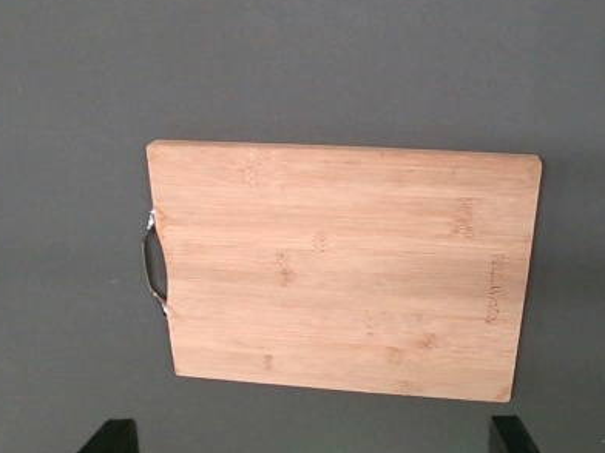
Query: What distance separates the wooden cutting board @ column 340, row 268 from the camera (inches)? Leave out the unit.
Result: 21.0
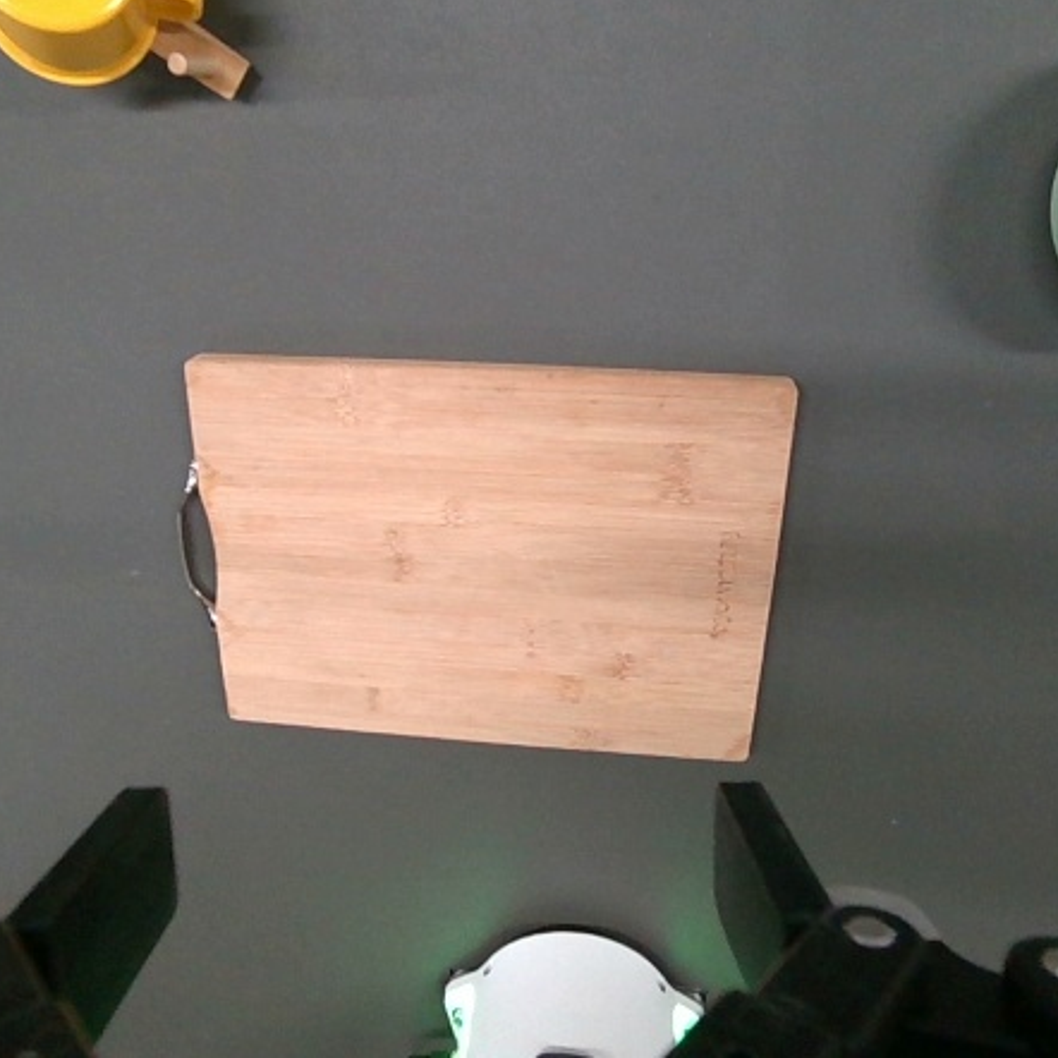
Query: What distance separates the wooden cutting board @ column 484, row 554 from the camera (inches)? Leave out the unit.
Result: 21.0
